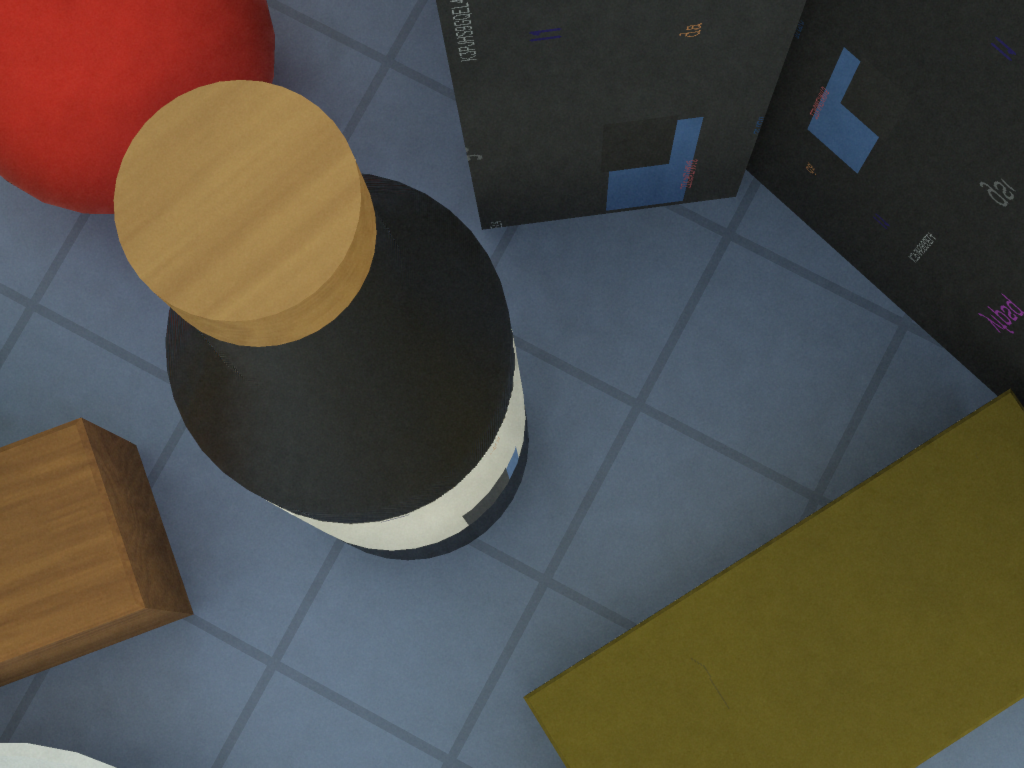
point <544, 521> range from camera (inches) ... 17.1
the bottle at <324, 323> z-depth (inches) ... 8.8
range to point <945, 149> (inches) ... 13.3
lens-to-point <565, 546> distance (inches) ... 17.1
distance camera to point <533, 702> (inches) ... 15.3
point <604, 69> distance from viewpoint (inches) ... 13.3
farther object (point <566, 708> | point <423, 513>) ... point <566, 708>
